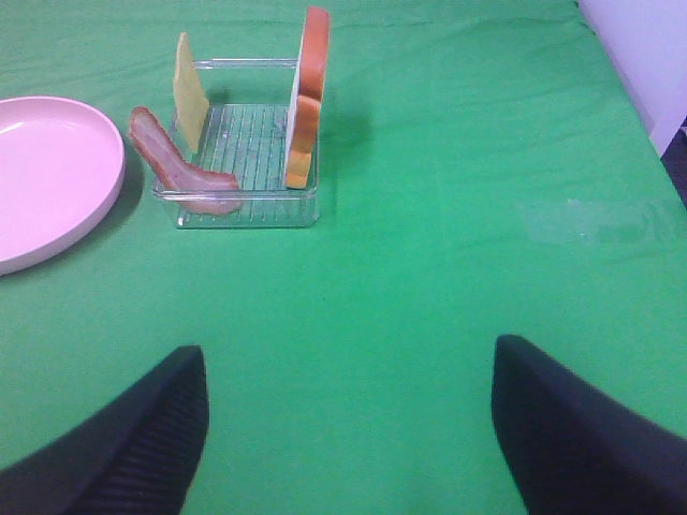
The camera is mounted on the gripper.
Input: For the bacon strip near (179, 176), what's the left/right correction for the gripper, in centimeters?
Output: 12.9 to the left
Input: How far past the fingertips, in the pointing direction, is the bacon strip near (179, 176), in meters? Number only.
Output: 0.339
